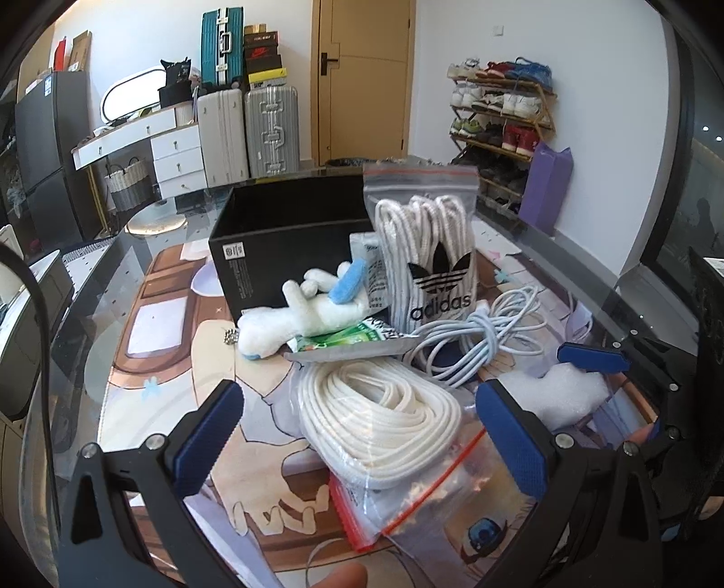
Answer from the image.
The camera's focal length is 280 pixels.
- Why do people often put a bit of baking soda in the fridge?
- To absorb bad smells
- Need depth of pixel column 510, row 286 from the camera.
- 24.9 cm
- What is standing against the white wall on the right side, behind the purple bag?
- It is a rack with several shelves of shoes.
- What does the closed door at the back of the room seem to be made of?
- Wood
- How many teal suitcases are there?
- One
